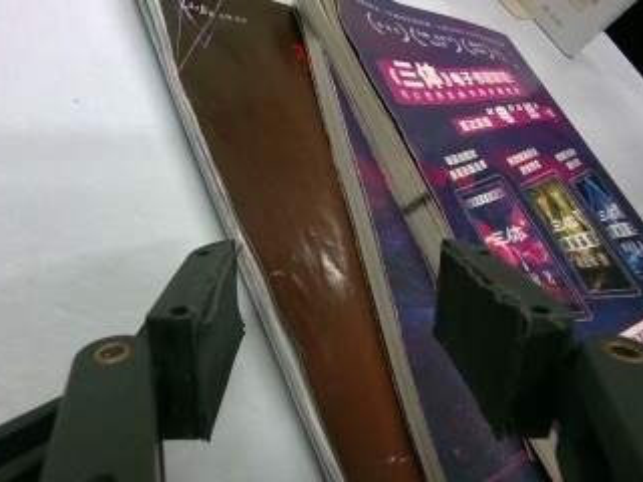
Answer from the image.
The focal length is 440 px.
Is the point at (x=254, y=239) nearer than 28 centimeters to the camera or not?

Yes

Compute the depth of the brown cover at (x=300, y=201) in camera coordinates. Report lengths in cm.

15.6 centimeters

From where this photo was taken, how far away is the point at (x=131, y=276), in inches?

4.7 inches

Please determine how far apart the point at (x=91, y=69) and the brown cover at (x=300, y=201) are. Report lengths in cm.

8.6 centimeters

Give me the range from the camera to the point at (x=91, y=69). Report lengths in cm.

14.7 centimeters

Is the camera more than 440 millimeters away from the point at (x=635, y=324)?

No

